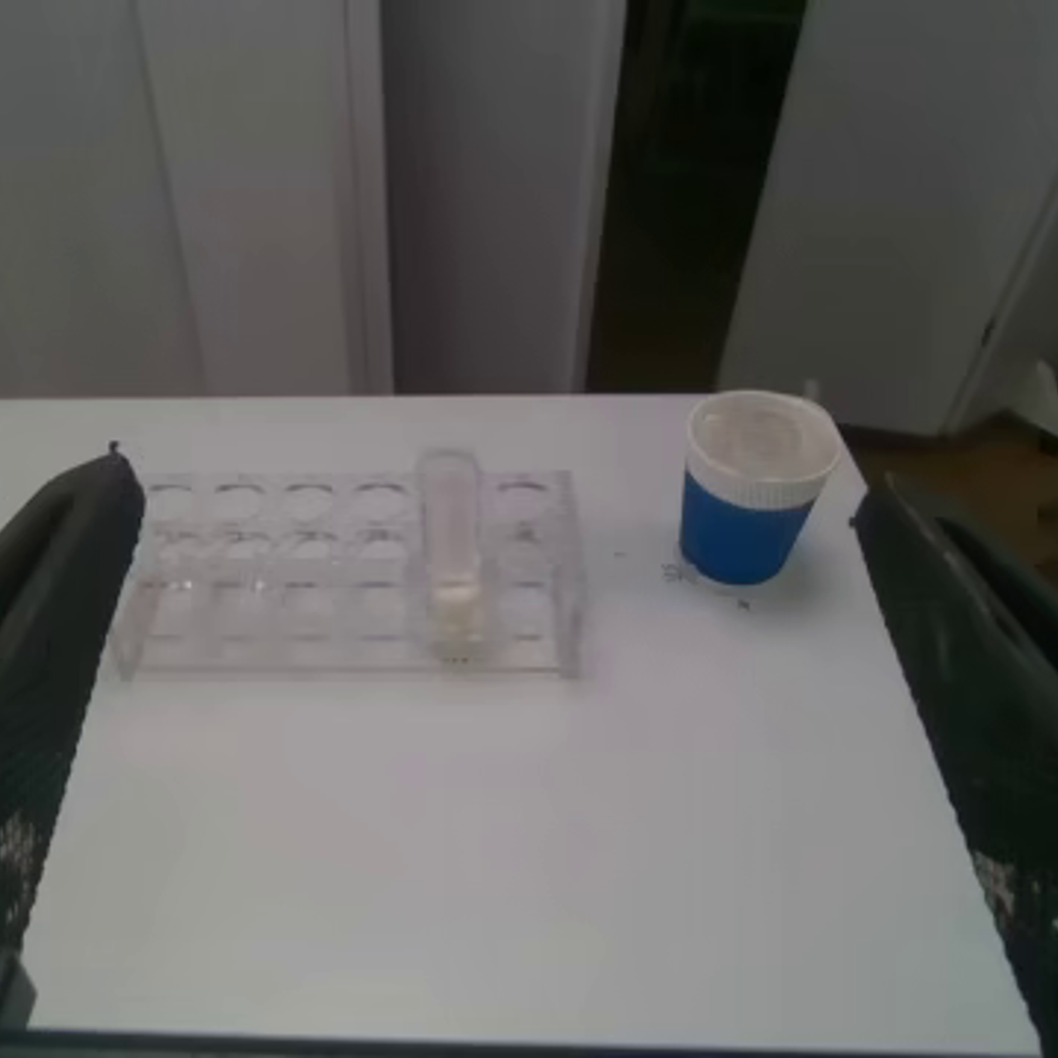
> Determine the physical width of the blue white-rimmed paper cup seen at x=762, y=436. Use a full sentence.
The real width of the blue white-rimmed paper cup seen at x=762, y=436 is roughly 6.3 cm.
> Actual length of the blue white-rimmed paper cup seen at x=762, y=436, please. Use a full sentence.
From one end to the other, the blue white-rimmed paper cup seen at x=762, y=436 is roughly 10.1 cm.
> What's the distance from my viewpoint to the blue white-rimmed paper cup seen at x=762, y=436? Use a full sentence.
Measured from the camera, the blue white-rimmed paper cup seen at x=762, y=436 is 47.5 cm away.
